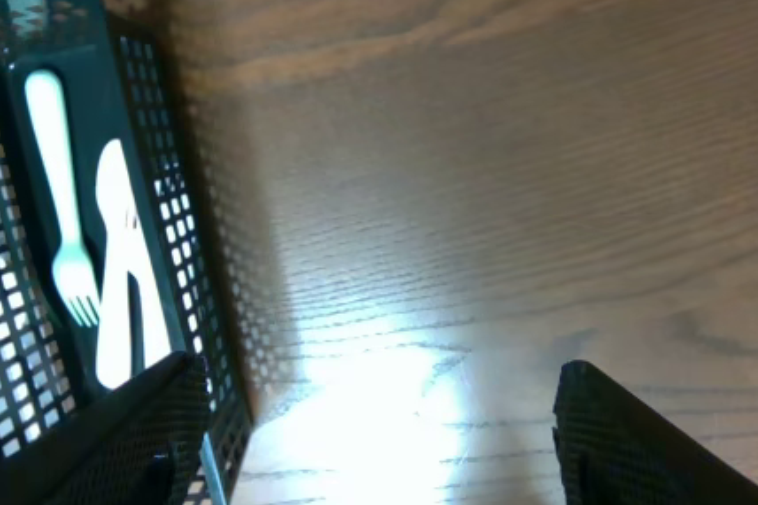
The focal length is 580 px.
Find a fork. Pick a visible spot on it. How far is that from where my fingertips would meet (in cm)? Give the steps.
Where the fingertips would meet: pixel (376, 402), depth ≈ 9.5 cm
Fork: pixel (73, 271), depth ≈ 34.6 cm
Ahead = object depth − fingertip depth = 34.6 − 9.5 = 25.1 cm
Right of the fingertips ≈ -18.4 cm
Down from the fingertips ≈ 1.4 cm
Distance = √(ahead² + right² + down²) = √(25.1² + (-18.4)² + 1.4²) = 31.2 cm
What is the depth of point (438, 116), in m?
0.329
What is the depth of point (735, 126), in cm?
31.5
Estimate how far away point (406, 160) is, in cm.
33.5
